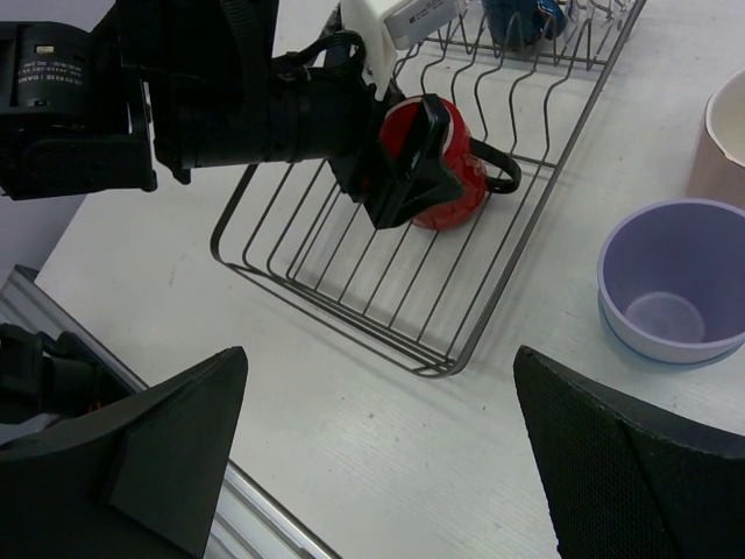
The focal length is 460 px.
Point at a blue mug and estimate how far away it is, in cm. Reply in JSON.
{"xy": [541, 18], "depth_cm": 40.7}
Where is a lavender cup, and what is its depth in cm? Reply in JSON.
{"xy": [671, 267], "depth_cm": 28.5}
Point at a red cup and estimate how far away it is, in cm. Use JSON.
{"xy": [446, 216], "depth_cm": 40.3}
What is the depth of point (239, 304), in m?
0.51
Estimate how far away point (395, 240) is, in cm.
45.7
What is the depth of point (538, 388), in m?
0.12
